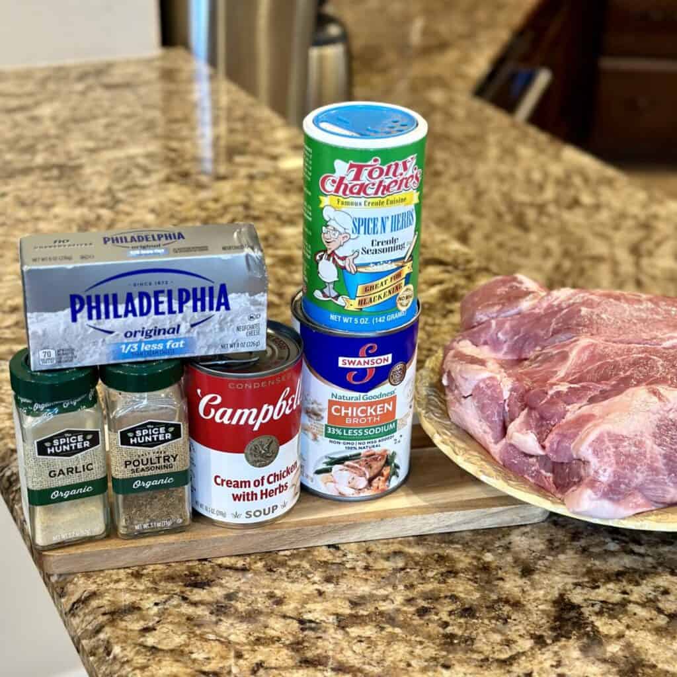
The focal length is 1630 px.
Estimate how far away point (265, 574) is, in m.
0.936
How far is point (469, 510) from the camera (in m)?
0.975
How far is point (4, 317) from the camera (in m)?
1.179
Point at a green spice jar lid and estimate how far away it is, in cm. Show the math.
Location: (49, 381)
Opposite edges: (9, 376), (95, 385)
Span in pixels = √((95 − 9)² + (385 − 376)²) = 86 px
Real span ≈ 4.7 cm
Distance from the camera = focal length × real span ÷ span in pixels = 1630 × 4.7 ÷ 86 = 89.1 cm
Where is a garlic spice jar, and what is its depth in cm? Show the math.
Location: (59, 453)
Opposite edges: (24, 348), (72, 542)
Span in pixels = √((72 − 24)² + (542 − 348)²) = 200 px
Real span ≈ 11.0 cm
Distance from the camera = focal length × real span ÷ span in pixels = 1630 × 11.0 ÷ 200 = 89.7 cm
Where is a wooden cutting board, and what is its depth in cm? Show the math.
Location: (322, 519)
Opposite edges: (42, 564), (545, 511)
Span in pixels = √((545 − 42)² + (564 − 511)²) = 506 px
Real span ≈ 30.1 cm
Distance from the camera = focal length × real span ÷ span in pixels = 1630 × 30.1 ÷ 506 = 97.0 cm
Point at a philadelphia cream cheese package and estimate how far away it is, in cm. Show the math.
Location: (143, 294)
Opposite edges: (25, 303), (266, 286)
Span in pixels = √((266 − 25)² + (303 − 286)²) = 242 px
Real span ≈ 13.1 cm
Distance from the camera = focal length × real span ÷ span in pixels = 1630 × 13.1 ÷ 242 = 88.2 cm
